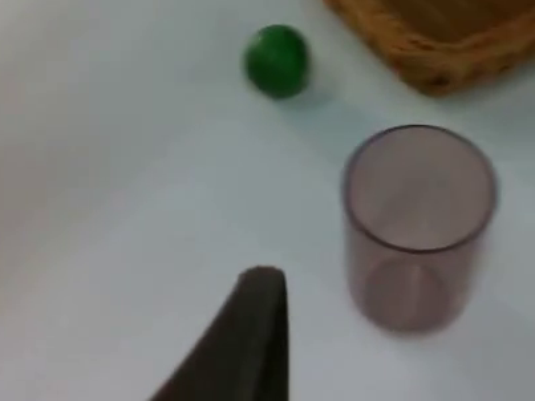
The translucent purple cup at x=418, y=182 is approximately six centimetres in width.
